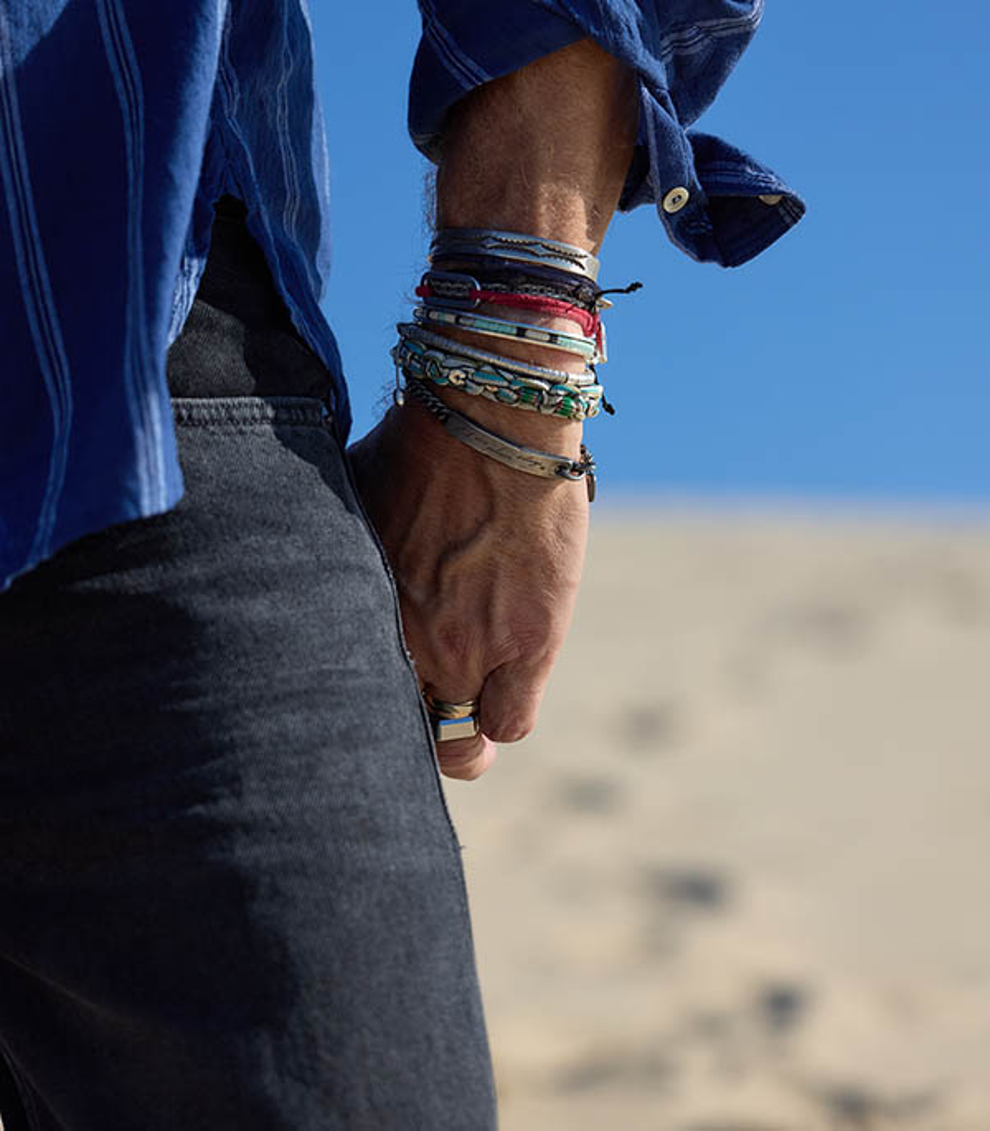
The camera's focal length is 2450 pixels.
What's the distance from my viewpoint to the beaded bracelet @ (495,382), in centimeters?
Estimated at 85.5 centimeters.
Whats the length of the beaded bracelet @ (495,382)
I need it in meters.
I'd guess 0.075 meters.
